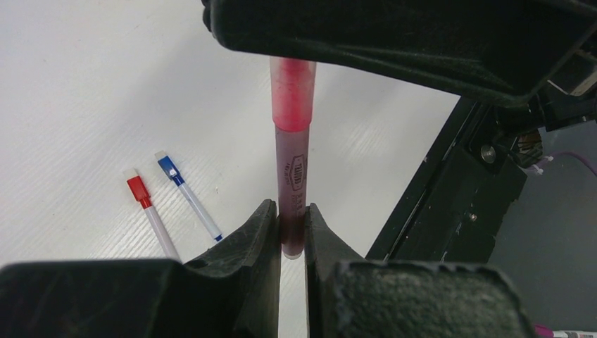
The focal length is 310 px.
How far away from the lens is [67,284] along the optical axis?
0.108ft

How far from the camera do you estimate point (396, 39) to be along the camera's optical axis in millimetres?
78

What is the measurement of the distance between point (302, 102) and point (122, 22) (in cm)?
35.2

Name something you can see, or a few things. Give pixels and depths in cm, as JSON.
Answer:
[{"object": "blue-capped pen", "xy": [191, 201], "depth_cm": 32.5}, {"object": "red-capped pen", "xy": [151, 218], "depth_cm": 31.0}]

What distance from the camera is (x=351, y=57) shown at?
8.0 cm

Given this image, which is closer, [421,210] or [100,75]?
[100,75]

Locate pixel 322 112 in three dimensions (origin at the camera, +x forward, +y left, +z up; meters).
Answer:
(0.399, -0.025, 0.079)

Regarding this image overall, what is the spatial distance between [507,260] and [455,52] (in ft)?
1.609

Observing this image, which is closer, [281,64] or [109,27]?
[281,64]

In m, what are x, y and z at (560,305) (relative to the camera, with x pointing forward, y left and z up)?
(0.477, -0.407, -0.209)

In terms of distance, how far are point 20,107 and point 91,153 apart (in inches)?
3.03

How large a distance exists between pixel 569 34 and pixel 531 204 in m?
0.522

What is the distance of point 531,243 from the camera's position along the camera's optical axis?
0.478 meters

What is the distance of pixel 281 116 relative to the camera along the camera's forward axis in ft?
0.307

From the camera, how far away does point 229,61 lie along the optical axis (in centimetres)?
37.1

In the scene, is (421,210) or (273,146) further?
(421,210)

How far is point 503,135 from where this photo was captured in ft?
1.585

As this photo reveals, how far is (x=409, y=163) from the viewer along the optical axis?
432 millimetres
